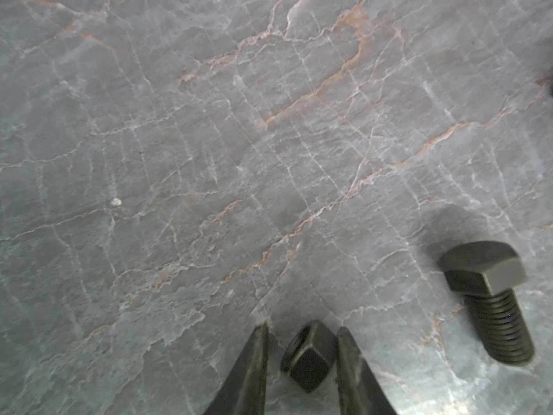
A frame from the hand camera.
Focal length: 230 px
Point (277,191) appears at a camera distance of 10.8 cm.
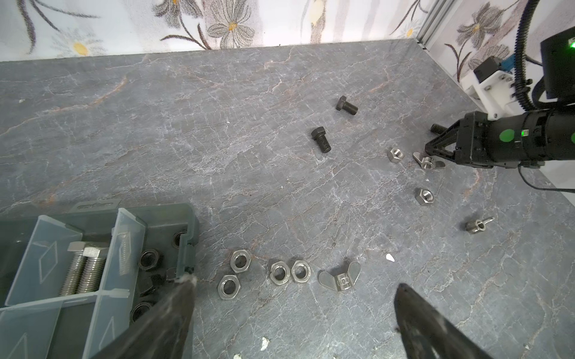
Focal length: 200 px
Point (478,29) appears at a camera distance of 53.4 cm.
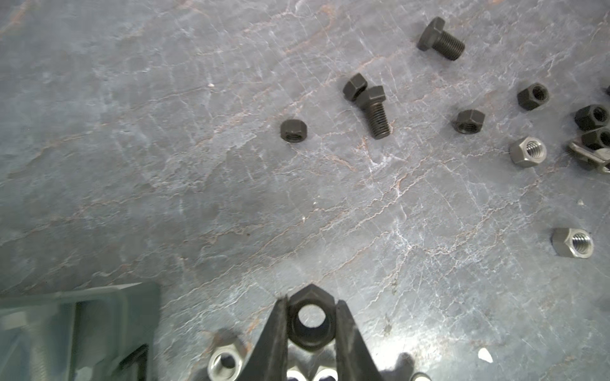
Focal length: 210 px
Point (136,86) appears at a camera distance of 19.7 cm.
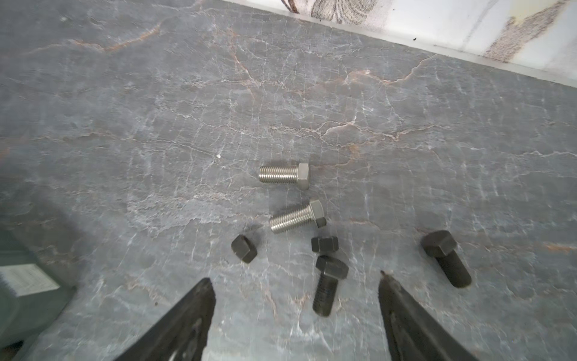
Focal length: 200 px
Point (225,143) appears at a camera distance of 22.1 cm.
